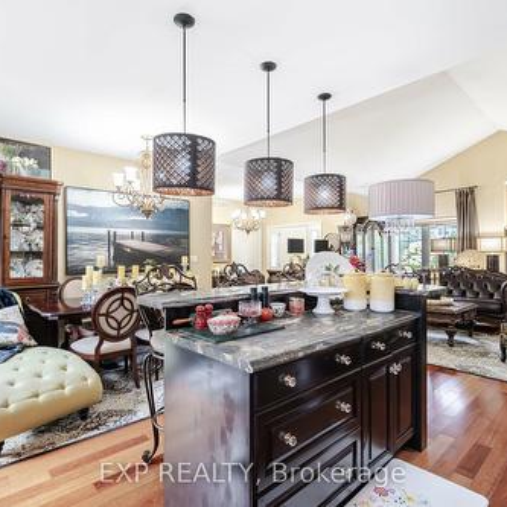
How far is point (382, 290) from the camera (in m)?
2.158
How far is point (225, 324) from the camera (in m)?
1.498
